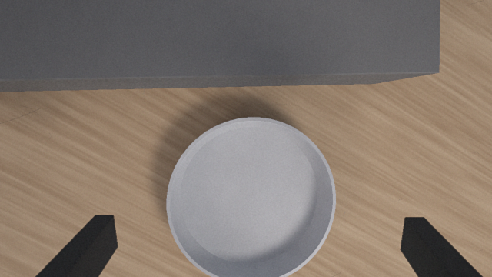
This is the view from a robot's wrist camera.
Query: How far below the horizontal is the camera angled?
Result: 82°
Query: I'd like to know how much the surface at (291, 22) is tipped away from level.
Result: 0°
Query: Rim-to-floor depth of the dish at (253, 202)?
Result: 15 millimeters
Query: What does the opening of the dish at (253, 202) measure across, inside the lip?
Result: 87 millimeters
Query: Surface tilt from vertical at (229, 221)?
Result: 90°
